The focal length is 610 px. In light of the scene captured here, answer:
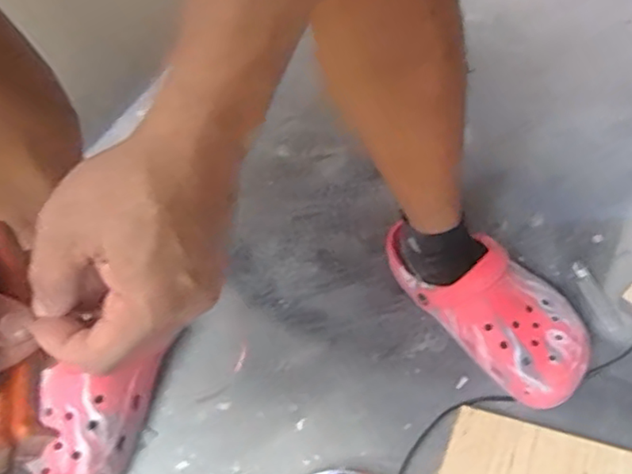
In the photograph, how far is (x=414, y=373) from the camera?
0.63m

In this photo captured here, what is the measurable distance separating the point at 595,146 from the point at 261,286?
0.48 m

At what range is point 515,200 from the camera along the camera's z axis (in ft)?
2.42

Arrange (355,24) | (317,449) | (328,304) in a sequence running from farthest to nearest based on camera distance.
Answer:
(328,304), (317,449), (355,24)

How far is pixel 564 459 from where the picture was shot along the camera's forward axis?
51.9cm

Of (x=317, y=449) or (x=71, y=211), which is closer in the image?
(x=71, y=211)

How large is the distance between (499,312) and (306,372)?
210 millimetres

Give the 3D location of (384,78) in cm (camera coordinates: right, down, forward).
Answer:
(5.1, -11.5, 44.8)

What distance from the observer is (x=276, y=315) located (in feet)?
2.35

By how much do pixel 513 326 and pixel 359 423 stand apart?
0.18m

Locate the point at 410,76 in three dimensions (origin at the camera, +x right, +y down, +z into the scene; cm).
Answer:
(6.9, -11.7, 44.3)

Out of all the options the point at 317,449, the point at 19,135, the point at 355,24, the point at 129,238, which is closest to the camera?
the point at 129,238

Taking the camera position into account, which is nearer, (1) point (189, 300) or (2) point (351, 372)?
(1) point (189, 300)

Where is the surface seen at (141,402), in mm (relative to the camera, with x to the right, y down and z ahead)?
(-161, 161, 664)

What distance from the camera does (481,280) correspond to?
59.4cm

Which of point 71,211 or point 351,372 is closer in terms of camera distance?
point 71,211

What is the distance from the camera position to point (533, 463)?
0.53 meters

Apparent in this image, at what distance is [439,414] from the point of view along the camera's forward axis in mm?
594

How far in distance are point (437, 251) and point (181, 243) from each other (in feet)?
1.13

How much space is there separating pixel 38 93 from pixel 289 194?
1.116 ft

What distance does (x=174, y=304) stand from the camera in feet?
1.01

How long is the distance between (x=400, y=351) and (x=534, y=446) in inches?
6.78

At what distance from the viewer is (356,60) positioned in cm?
44.5
